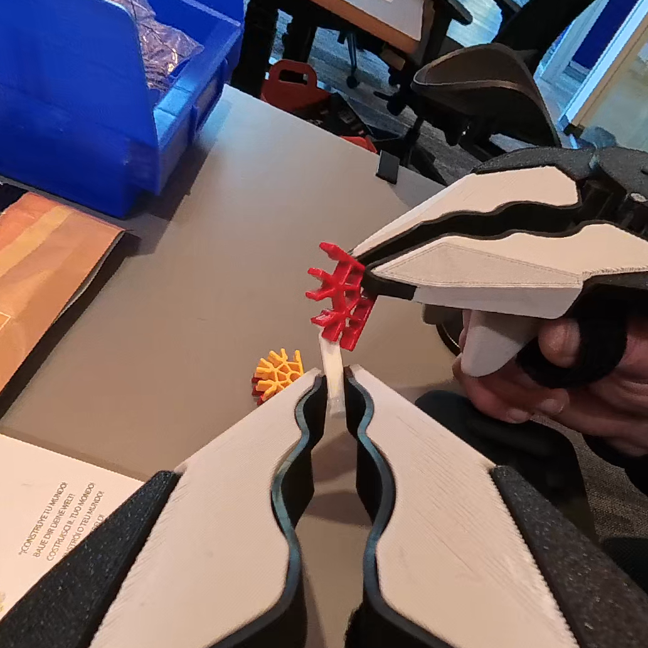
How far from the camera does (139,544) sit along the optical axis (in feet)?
0.246

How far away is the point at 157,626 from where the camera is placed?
0.061 m

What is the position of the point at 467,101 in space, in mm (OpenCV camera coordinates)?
(105, -152, 403)

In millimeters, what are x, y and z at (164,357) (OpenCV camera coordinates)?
(-74, 19, 241)

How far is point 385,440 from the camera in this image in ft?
0.329

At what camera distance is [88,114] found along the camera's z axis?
258 millimetres

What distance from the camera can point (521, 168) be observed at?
0.666 feet

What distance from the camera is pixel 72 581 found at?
0.069 meters

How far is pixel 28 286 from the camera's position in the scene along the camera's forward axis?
0.221m

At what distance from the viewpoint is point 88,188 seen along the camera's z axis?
0.943 ft

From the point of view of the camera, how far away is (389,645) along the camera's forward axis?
6.2cm
